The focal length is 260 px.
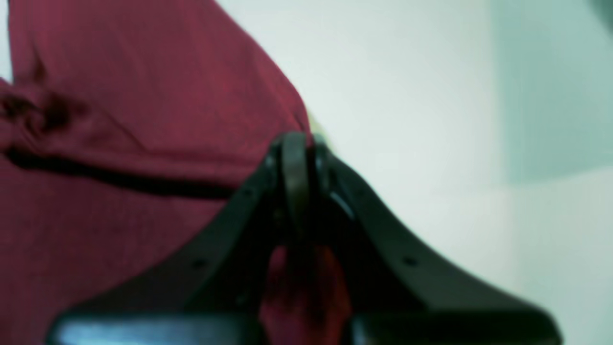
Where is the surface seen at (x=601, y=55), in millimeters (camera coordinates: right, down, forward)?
(237, -95, 206)

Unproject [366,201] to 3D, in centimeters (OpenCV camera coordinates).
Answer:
(1.8, 0.9, 7.9)

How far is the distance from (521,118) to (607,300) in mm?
122

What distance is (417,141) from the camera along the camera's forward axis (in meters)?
0.18

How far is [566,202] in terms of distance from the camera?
0.17 metres

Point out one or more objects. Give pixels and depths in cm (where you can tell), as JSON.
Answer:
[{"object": "table", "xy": [407, 96], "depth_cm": 18.8}, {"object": "t-shirt", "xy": [119, 120]}]

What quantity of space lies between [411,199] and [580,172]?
0.399ft

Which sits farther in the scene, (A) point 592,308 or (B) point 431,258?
(A) point 592,308

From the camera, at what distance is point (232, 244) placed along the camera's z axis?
0.207ft

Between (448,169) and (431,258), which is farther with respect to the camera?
(448,169)

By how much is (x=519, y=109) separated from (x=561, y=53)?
0.231 feet

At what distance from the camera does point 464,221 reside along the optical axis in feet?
0.53

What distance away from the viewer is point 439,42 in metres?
0.20

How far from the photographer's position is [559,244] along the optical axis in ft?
0.53

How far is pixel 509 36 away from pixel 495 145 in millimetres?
101

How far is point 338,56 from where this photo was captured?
19.6 centimetres

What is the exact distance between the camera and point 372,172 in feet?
0.56
